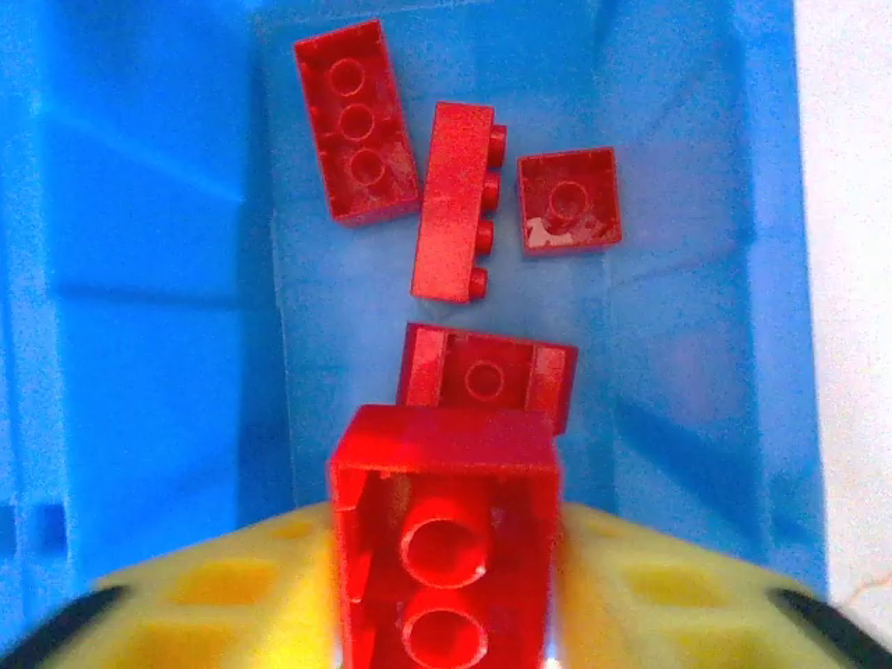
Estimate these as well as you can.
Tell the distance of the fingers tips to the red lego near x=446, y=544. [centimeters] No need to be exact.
1 cm.
